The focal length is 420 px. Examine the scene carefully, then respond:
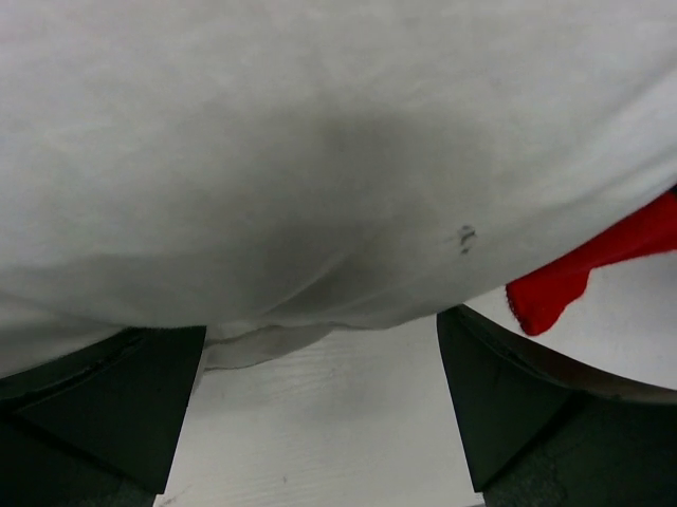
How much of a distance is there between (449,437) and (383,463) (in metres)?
0.047

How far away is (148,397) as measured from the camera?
0.105 meters

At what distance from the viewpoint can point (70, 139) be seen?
97 mm

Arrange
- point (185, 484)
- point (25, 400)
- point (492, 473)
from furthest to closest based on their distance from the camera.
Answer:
1. point (185, 484)
2. point (492, 473)
3. point (25, 400)

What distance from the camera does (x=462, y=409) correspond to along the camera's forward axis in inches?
4.80

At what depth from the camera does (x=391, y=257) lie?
11.4 centimetres

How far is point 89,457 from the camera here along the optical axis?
0.080 metres

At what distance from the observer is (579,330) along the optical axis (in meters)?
0.285

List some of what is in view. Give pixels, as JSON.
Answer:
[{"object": "case", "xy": [555, 287]}, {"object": "pillow", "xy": [317, 158]}]

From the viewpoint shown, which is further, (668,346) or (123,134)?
(668,346)

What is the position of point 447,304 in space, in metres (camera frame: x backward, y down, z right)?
(-0.132, 0.015, 0.035)

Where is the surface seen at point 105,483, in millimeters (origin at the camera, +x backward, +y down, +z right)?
(-86, 47, -48)

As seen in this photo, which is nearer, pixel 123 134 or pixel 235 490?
pixel 123 134

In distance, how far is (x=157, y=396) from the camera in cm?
11.0

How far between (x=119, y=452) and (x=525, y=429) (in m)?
0.086

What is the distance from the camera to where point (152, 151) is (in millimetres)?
99

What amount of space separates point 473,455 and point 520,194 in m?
0.072

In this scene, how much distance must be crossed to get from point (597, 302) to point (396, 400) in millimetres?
157
